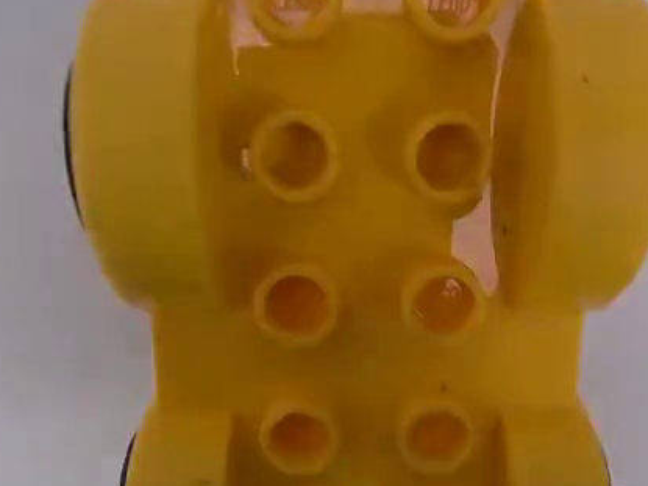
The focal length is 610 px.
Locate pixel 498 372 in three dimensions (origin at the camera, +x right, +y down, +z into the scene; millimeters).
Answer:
(21, 15, 70)

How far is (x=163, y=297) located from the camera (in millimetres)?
66

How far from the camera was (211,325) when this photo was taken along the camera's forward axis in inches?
2.81

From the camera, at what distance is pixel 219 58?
6.5 centimetres

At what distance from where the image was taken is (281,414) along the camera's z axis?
0.225 ft

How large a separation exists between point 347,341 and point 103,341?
88mm

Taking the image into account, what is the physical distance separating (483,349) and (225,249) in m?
0.031

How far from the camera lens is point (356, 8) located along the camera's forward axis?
6.7 cm

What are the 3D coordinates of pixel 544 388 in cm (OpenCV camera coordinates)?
(2.7, 1.7, 7.1)

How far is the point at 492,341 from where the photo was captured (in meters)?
0.069

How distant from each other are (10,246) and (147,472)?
89 mm

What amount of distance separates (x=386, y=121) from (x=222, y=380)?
35 mm

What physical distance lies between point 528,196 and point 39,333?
0.392ft

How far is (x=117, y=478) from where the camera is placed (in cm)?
15.0

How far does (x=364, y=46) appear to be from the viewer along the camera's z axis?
66mm

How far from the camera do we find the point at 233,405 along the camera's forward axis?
0.237 feet

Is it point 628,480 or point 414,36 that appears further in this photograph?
point 628,480

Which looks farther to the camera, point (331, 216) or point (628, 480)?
point (628, 480)

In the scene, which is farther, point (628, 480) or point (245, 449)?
point (628, 480)

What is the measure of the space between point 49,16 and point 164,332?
0.270ft

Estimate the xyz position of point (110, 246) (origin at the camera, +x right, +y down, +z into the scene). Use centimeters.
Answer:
(-2.1, 0.0, 6.2)
